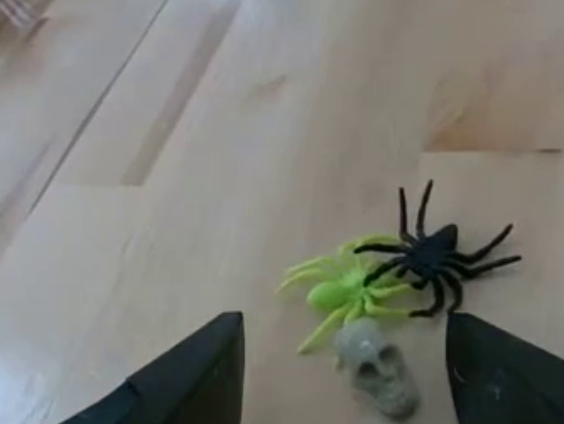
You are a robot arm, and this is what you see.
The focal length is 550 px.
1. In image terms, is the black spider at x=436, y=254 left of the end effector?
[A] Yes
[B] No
[B] No
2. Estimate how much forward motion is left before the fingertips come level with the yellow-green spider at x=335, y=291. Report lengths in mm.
16 mm.
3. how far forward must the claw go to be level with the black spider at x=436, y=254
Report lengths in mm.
17 mm.
